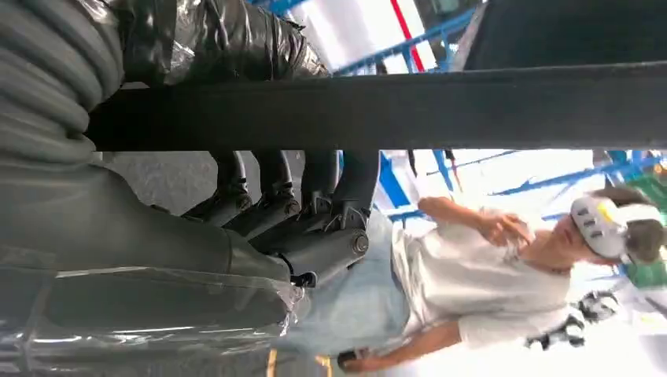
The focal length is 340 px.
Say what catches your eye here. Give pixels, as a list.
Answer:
- headset (598, 228)

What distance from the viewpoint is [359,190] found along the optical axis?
13.0 centimetres
